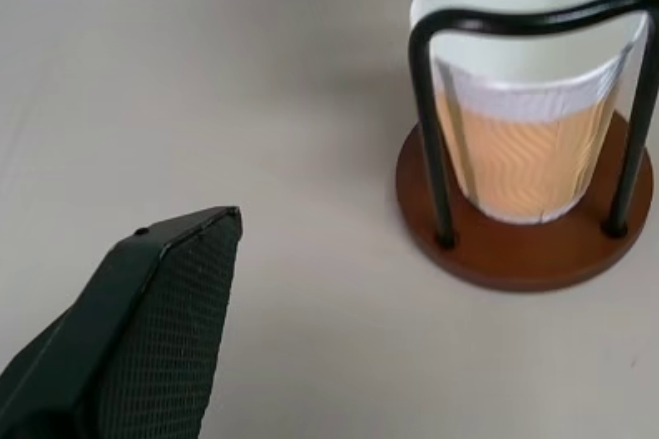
Input: width of the holder at (574,248)?
[A] 40 mm
[B] 74 mm
[C] 138 mm
[D] 254 mm
Output: B
